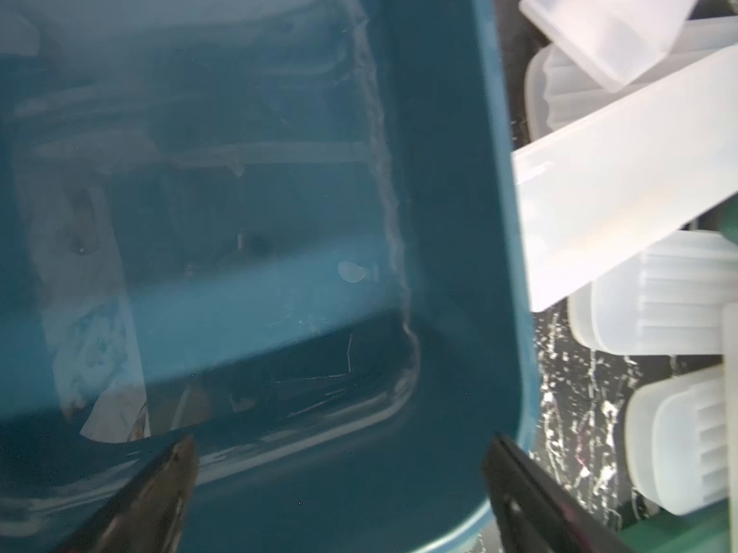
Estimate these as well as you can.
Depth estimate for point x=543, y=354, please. 0.215 m
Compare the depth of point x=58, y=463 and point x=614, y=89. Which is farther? point x=614, y=89
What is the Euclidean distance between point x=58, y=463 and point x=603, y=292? 0.296 m
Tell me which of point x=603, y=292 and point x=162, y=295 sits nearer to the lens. point x=162, y=295
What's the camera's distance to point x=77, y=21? 0.132 m
